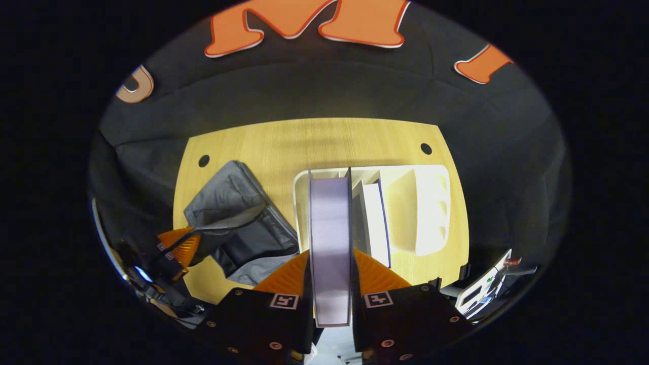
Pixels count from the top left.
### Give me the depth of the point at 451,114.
44.2 cm

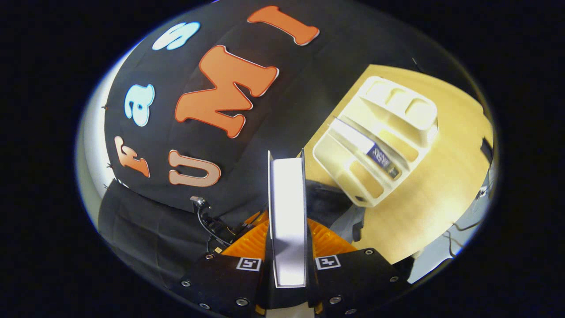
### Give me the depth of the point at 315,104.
61.7 cm

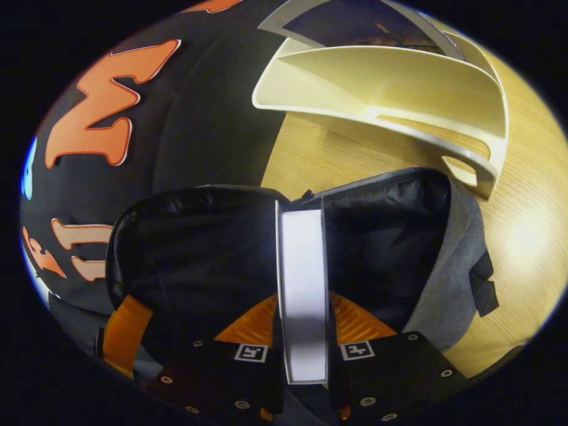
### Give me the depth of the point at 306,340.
10.7 cm

